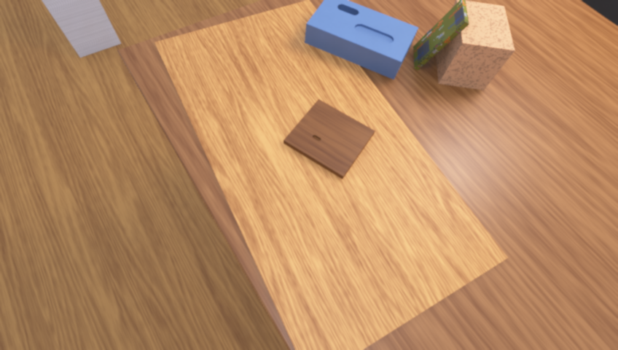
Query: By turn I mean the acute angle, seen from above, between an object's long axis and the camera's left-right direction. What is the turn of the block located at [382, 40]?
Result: Around 26°
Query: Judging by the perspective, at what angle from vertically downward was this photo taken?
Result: Around 28°
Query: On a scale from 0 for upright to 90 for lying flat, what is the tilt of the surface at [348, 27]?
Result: Around 90°
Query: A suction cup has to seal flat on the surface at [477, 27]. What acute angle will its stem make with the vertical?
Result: Around 0°
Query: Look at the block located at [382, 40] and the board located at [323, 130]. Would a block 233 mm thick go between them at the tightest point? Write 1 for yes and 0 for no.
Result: 0
